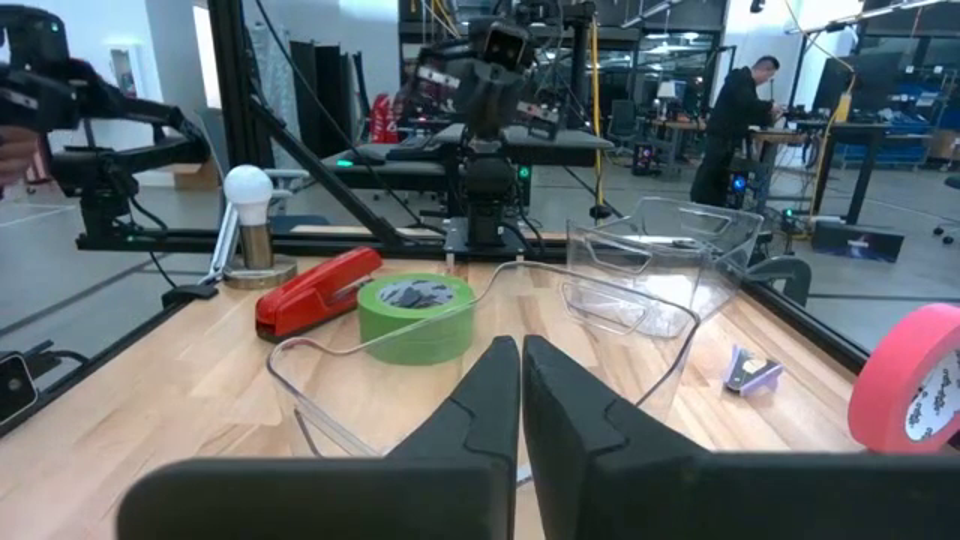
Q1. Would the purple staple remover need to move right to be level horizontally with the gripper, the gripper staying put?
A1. No

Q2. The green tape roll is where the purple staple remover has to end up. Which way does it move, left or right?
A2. Left

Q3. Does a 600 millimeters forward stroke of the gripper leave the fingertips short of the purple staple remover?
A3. No

